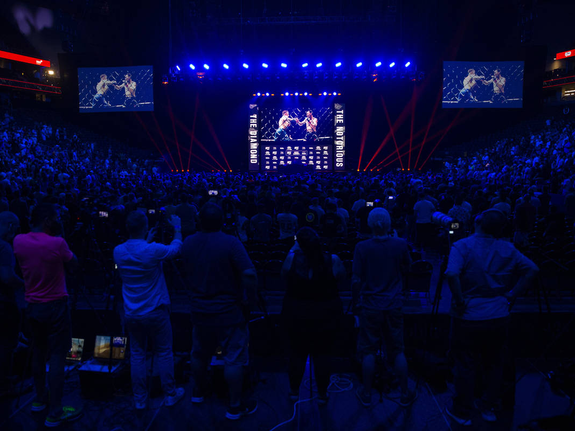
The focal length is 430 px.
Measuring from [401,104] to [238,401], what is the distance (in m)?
25.7

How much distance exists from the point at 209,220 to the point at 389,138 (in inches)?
989

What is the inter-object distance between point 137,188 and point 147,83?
13.9m

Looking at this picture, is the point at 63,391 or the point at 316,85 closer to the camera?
the point at 63,391

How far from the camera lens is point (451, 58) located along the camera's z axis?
86.1ft

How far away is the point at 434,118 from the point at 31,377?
26660mm

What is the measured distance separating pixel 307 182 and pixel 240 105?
49.6ft

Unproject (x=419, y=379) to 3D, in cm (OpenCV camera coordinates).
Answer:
(132, 164, 431)

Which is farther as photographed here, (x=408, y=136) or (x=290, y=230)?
(x=408, y=136)

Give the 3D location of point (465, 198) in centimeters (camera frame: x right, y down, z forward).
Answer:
(382, -36, 927)

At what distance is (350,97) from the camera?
87.7 feet

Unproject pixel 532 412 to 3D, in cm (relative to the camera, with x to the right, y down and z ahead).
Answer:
(212, 171, 374)

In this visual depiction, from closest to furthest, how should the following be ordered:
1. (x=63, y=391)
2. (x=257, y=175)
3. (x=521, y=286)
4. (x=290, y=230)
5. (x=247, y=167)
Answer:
1. (x=521, y=286)
2. (x=63, y=391)
3. (x=290, y=230)
4. (x=257, y=175)
5. (x=247, y=167)

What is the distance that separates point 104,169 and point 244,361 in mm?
21794

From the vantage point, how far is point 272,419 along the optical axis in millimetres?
3664

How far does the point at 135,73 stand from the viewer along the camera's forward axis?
2394 cm

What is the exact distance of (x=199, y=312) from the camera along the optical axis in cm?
342

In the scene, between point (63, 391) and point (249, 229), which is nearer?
point (63, 391)

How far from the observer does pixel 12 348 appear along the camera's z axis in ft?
12.7

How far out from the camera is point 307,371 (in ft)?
15.2

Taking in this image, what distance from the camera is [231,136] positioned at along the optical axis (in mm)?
27788

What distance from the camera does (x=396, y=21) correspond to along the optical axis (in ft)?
80.7

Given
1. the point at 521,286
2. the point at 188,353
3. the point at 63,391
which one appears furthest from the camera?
the point at 188,353
